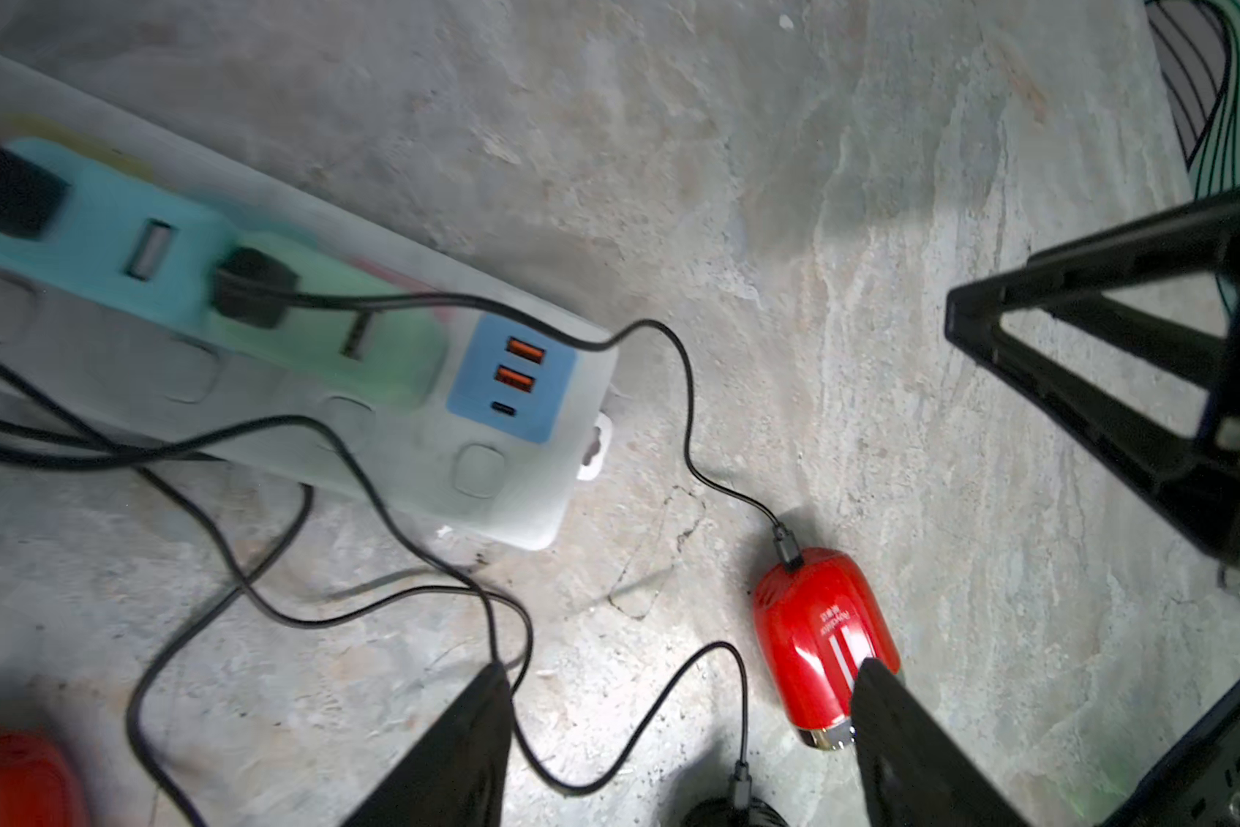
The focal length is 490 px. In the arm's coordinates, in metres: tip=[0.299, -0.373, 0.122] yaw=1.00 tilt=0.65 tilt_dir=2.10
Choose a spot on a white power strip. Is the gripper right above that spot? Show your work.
White power strip: pixel (137, 377)
Spot straight below the gripper: (593, 554)
Gap right in the picture: about -0.133 m
Gap up in the picture: about 0.061 m
Picture right, in the arm's axes = (cos(yaw), sin(yaw)) = (cos(1.00), sin(1.00)) = (0.540, 0.841)
Picture up, in the arm's axes = (-sin(yaw), cos(yaw)) = (-0.841, 0.540)
Move = gap right * picture right + gap up * picture up = -0.133 * (0.540, 0.841) + 0.061 * (-0.841, 0.540) = (-0.123, -0.079) m
Goal = tip + move = (0.299, -0.373) + (-0.123, -0.079) = (0.176, -0.452) m
Distance to move = sqrt((-0.123)^2 + (-0.079)^2) = 0.146 m
Lined up (within 0.02 m)? 0.146 >= 0.02, so no
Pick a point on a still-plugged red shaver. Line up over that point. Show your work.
Still-plugged red shaver: pixel (820, 627)
Spot straight below the gripper: (593, 554)
Gap right in the picture: about 0.086 m
Gap up in the picture: about -0.027 m
Picture right, in the arm's axes = (cos(yaw), sin(yaw)) = (cos(1.00), sin(1.00)) = (0.540, 0.841)
Picture up, in the arm's axes = (-sin(yaw), cos(yaw)) = (-0.841, 0.540)
Move = gap right * picture right + gap up * picture up = 0.086 * (0.540, 0.841) + (-0.027) * (-0.841, 0.540) = (0.069, 0.058) m
Goal = tip + move = (0.299, -0.373) + (0.069, 0.058) = (0.368, -0.315) m
Distance to move = sqrt(0.069^2 + 0.058^2) = 0.090 m
Lined up before moving (within 0.02 m)? 0.090 >= 0.02, so no
